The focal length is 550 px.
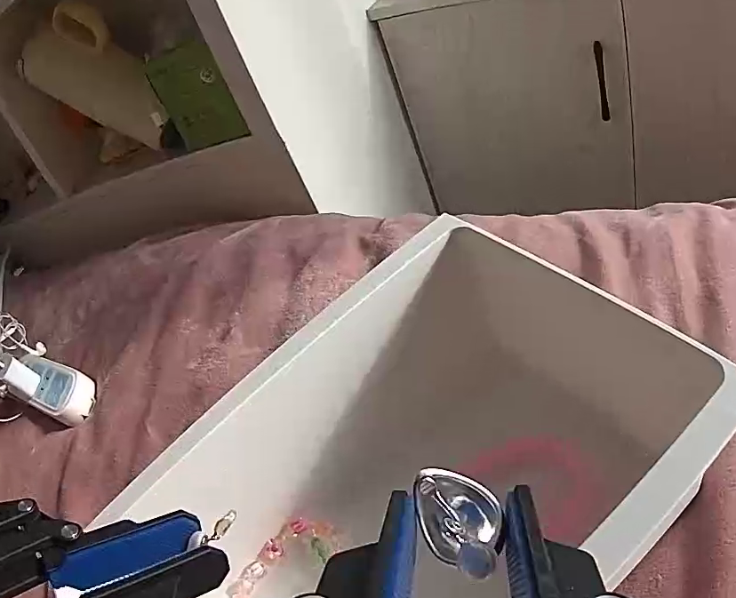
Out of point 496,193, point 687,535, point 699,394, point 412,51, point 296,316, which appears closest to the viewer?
point 699,394

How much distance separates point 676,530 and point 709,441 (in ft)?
0.311

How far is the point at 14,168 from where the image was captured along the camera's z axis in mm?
846

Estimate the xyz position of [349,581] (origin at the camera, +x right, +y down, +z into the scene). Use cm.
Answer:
(-0.5, 5.1, 9.0)

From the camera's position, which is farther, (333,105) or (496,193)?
(496,193)

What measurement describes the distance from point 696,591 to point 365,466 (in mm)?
192

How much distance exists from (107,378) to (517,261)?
15.53 inches

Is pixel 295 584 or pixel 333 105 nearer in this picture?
pixel 295 584

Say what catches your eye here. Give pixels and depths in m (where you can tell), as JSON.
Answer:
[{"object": "box", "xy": [731, 397], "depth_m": 0.153}, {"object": "clear glass pendant", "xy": [460, 522]}, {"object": "pastel bead bracelet", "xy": [277, 547]}]

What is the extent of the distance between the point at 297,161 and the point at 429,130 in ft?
1.232

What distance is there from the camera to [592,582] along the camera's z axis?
77 mm

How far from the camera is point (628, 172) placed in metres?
0.810

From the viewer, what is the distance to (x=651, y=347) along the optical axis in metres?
0.197

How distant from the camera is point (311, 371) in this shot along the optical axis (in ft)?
0.870

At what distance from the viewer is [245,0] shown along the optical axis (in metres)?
0.475

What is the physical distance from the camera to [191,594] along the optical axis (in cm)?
15.4

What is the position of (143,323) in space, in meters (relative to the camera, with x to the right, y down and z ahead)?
(-0.215, 0.018, 0.490)

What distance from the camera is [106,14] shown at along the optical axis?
0.538 m
